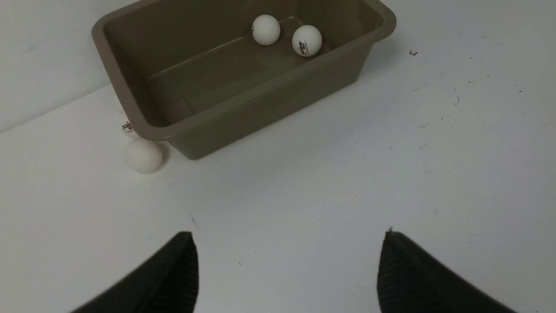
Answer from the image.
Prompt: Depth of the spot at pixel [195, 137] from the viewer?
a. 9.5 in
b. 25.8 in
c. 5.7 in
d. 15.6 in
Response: d.

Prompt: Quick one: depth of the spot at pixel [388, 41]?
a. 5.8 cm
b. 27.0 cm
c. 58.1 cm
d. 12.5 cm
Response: c.

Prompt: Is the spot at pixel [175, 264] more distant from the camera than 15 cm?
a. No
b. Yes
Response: a.

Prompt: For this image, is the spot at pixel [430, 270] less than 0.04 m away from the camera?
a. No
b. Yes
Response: a.

